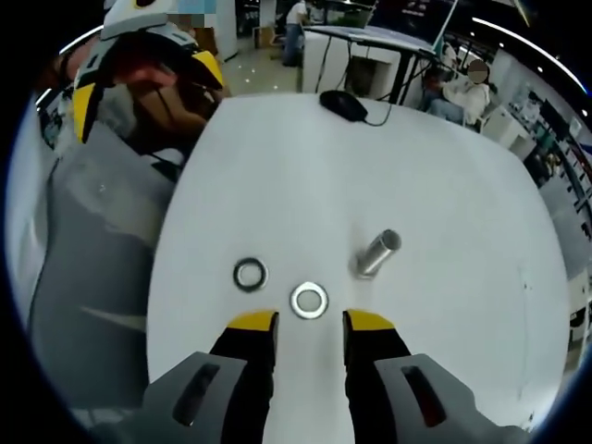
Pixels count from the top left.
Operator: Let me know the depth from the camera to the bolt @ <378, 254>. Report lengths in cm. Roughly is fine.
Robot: 14cm
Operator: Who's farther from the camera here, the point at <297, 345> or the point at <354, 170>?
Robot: the point at <354, 170>
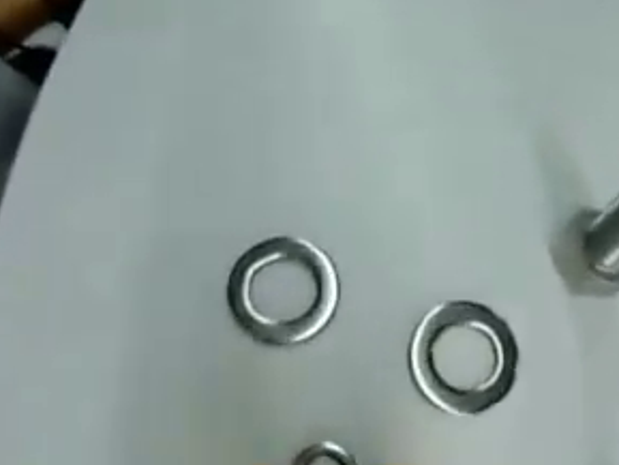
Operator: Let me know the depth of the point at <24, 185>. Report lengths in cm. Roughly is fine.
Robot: 17cm
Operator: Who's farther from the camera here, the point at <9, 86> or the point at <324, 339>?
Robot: the point at <9, 86>
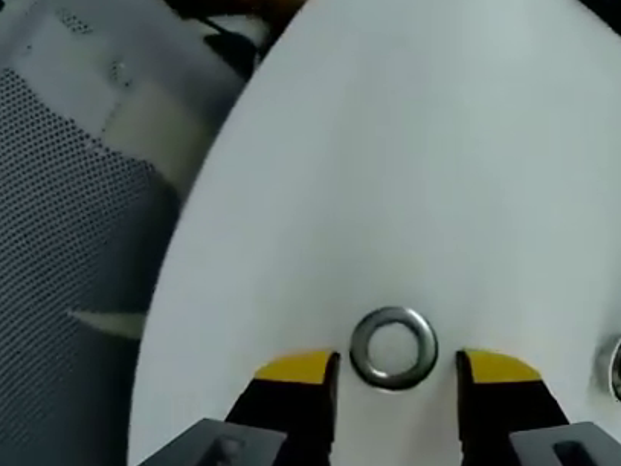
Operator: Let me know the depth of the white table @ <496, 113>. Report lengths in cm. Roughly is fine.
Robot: 15cm
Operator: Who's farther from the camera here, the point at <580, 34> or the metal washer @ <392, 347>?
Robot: the point at <580, 34>
